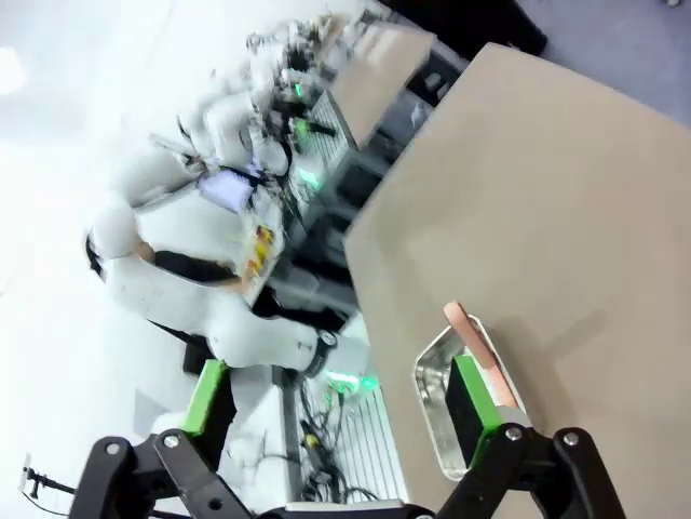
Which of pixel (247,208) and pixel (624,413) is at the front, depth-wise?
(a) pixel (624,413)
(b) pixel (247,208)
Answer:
a
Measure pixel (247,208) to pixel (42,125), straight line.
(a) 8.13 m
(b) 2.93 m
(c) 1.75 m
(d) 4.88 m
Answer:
b
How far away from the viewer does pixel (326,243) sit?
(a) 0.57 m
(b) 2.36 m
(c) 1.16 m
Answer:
b
